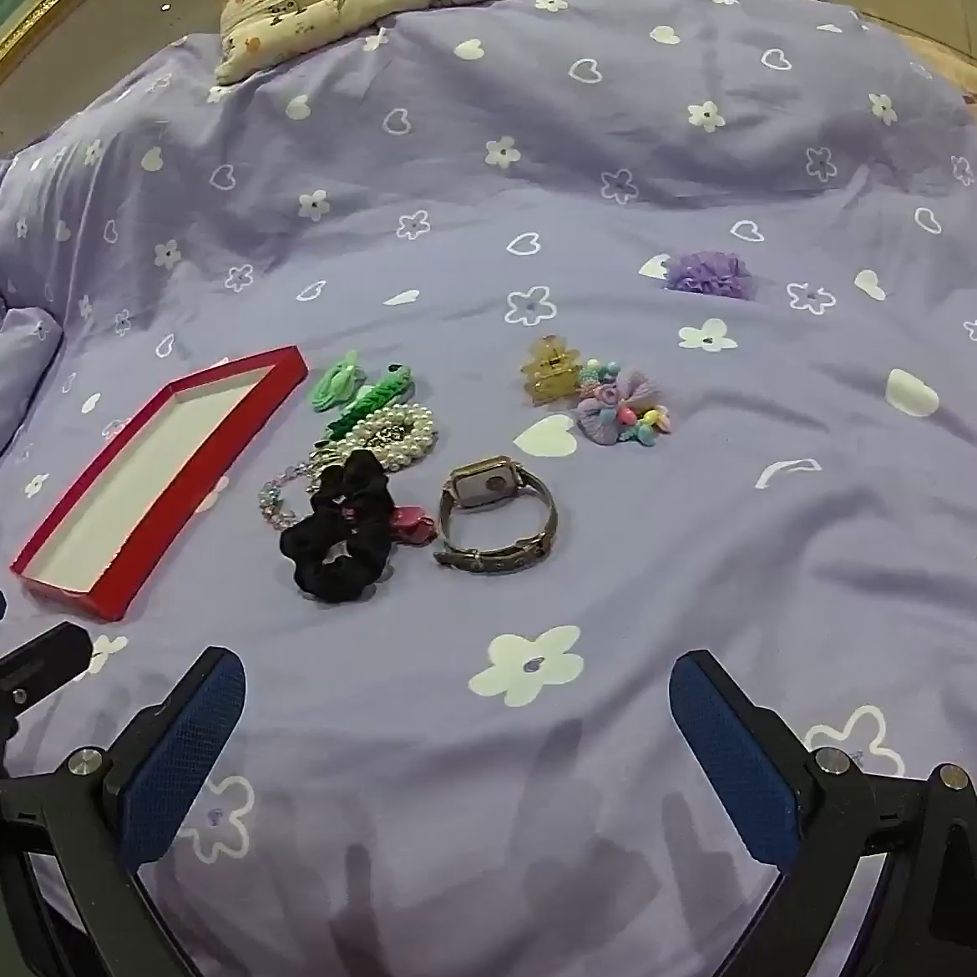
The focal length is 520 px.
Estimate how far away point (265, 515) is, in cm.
30.7
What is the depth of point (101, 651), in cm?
24.1
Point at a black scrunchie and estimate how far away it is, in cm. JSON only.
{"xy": [351, 501], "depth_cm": 26.0}
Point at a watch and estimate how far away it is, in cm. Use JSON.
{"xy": [486, 483], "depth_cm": 26.2}
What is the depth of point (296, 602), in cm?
24.2
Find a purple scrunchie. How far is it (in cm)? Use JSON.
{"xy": [709, 271], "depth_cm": 33.3}
